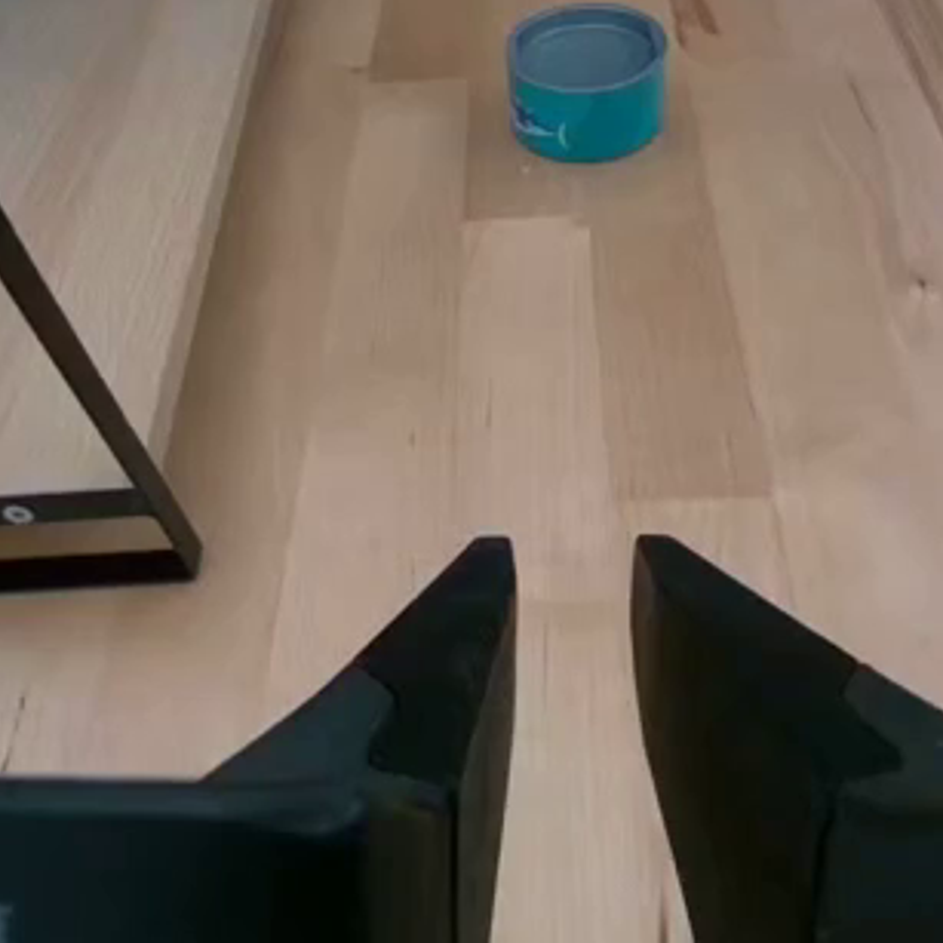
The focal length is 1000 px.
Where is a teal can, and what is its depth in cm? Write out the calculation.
Pixel: (585, 50)
Opposite edges: (511, 82), (665, 82)
Span in pixels = 665 - 511 = 154 px
Actual span ≈ 5.9 cm
Depth = focal length · actual span / span in pixels = 1000 · 5.9 / 154 = 38.3 cm
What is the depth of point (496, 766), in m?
0.08
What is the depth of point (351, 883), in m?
0.04
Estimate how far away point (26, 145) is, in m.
0.37
